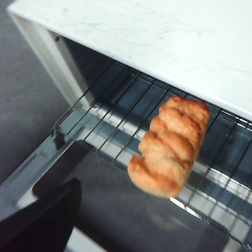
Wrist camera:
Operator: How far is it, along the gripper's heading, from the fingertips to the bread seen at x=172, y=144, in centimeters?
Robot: 12.6 centimeters.
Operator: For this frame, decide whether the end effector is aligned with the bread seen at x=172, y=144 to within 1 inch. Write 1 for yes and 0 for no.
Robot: 0
